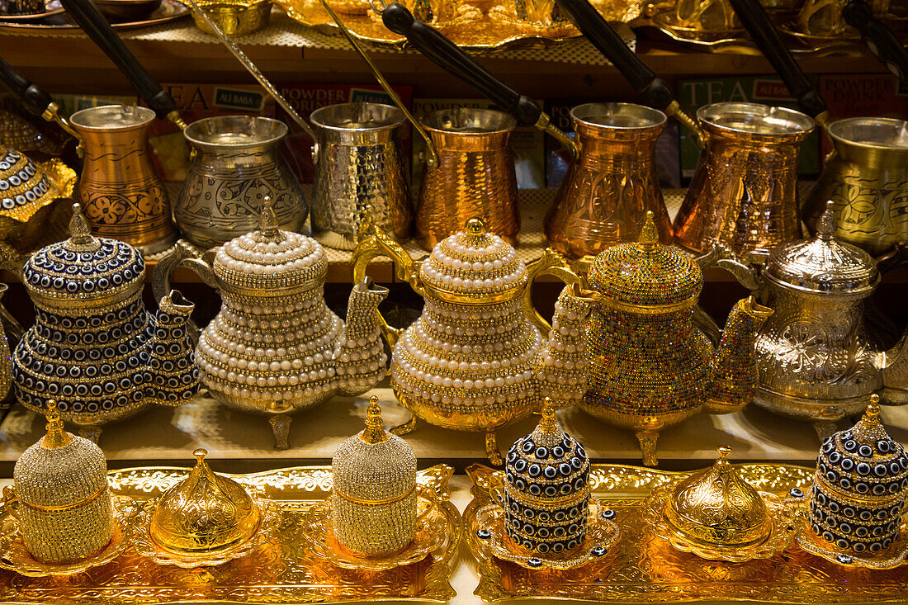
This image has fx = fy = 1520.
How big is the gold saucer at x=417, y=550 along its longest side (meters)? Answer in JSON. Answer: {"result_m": 0.11}
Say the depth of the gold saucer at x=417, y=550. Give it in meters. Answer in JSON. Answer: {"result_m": 1.14}
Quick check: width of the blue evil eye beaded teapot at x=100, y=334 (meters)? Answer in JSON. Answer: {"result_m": 0.15}
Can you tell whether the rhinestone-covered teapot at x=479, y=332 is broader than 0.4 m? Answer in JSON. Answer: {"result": false}
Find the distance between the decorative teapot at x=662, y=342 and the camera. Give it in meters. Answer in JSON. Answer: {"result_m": 1.24}
